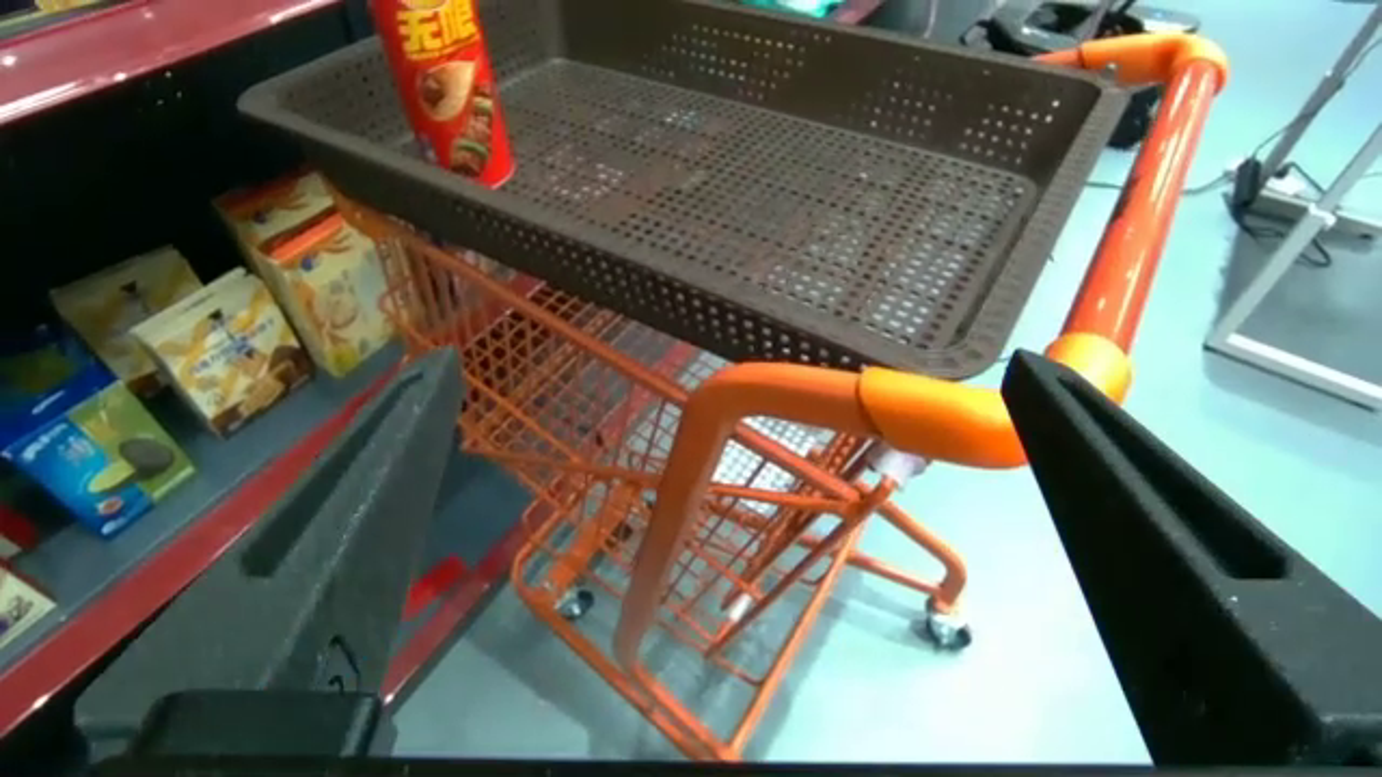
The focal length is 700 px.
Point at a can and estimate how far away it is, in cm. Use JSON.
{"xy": [443, 87], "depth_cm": 45.1}
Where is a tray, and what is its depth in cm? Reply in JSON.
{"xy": [866, 238], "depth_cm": 49.1}
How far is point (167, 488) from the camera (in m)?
0.627
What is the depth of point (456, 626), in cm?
99.6
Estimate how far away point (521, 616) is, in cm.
105.3
